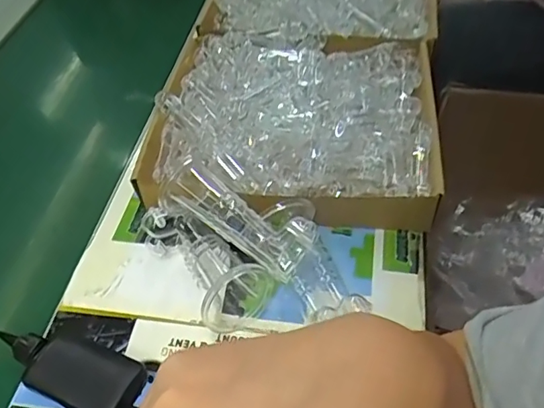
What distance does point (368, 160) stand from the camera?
0.509 metres

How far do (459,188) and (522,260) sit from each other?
0.789 ft

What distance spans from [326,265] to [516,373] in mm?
199

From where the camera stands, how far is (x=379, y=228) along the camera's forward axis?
0.529 metres

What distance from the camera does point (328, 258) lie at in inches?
18.48

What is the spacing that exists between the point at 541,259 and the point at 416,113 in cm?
35.5

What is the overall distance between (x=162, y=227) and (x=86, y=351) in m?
0.128

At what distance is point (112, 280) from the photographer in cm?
50.8

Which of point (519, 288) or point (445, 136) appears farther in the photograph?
point (445, 136)

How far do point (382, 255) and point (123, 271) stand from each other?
9.99 inches

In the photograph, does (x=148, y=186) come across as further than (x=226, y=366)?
Yes

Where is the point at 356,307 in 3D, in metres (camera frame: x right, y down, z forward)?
(0.069, 0.084, 0.425)

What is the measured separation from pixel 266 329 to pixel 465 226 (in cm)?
52.9

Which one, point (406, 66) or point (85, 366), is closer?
point (85, 366)

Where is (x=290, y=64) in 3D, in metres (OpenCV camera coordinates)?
(0.021, -0.159, 0.590)

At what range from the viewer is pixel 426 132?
0.525 m

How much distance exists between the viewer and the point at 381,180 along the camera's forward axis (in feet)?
1.712

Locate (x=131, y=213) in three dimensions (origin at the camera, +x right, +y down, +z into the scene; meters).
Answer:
(-0.150, 0.010, 0.558)

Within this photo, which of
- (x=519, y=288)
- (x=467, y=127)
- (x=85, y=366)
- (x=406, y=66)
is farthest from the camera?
(x=467, y=127)

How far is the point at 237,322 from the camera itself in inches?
18.52

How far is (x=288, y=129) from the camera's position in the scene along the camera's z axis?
1.743 ft

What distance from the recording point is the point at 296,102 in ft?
1.814

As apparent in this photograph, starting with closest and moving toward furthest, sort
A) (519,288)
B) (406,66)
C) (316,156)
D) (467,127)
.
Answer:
1. (316,156)
2. (406,66)
3. (519,288)
4. (467,127)
